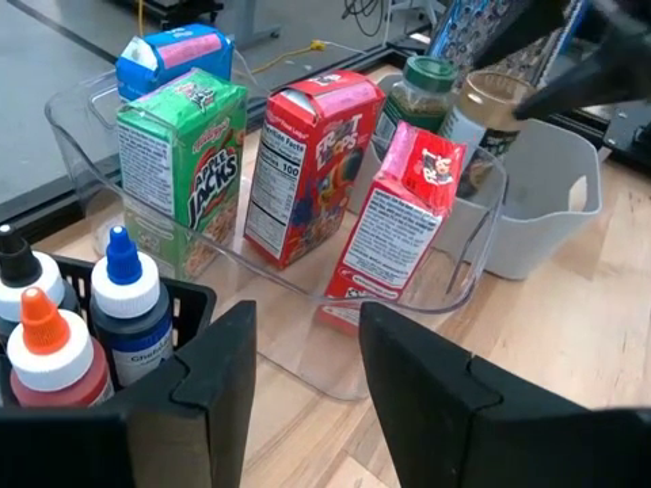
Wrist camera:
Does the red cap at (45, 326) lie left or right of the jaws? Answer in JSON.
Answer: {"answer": "left"}
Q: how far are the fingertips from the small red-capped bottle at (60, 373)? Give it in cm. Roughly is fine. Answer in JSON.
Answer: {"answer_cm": 10}
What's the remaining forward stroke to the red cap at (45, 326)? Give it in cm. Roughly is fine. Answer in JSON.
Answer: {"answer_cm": 3}
